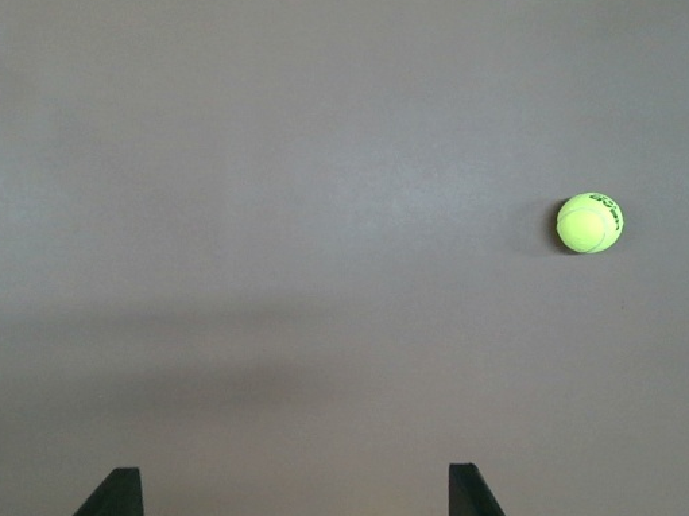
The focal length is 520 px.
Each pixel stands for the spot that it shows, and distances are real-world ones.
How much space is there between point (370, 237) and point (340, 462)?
10.81 inches

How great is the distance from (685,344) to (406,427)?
0.349 metres

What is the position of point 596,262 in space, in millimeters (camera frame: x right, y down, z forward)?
(296, 5, 619)

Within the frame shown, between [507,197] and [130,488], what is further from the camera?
[507,197]

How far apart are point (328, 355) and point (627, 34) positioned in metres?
0.502

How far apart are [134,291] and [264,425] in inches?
8.76

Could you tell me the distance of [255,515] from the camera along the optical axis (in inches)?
24.47

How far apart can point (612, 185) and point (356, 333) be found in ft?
1.131

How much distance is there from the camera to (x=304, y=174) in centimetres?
60.7

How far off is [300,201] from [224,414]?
27.0cm

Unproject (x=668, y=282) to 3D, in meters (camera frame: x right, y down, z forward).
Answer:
(0.383, 0.029, 0.622)

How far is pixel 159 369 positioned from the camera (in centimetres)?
61.2

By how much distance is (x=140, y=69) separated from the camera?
0.598 meters

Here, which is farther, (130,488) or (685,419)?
(685,419)

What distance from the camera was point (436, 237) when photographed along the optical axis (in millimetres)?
614

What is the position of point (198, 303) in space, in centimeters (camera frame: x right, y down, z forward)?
(-17.2, 5.5, 61.0)

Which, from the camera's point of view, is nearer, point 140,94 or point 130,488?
point 130,488

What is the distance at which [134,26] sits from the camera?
0.596m

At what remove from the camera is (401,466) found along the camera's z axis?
2.046 ft

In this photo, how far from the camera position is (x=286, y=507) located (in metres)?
0.622

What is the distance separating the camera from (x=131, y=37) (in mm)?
596
